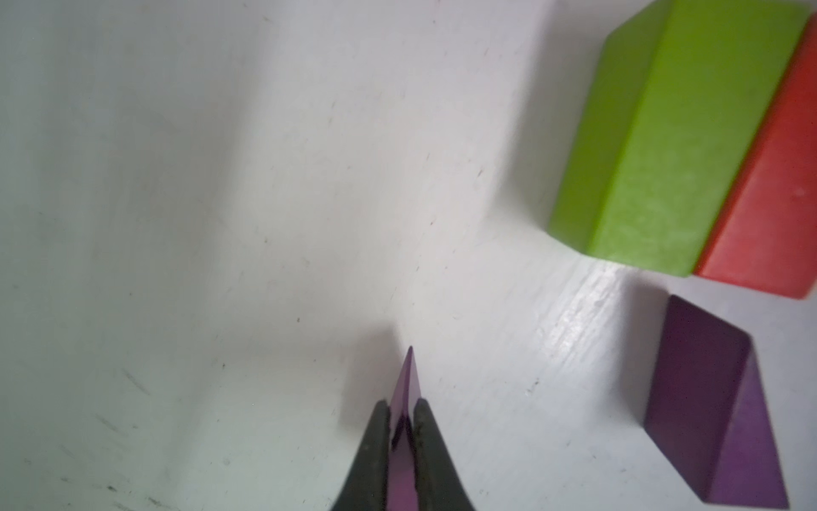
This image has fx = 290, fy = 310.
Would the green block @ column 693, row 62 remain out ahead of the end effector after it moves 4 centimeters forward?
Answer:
Nope.
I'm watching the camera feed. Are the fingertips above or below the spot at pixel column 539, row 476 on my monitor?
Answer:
Above.
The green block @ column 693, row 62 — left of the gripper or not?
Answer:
Nope.
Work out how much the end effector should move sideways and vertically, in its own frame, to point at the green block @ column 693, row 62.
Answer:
6.7 centimeters to the right, 9.5 centimeters up.
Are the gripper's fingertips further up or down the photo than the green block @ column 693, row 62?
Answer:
Down.
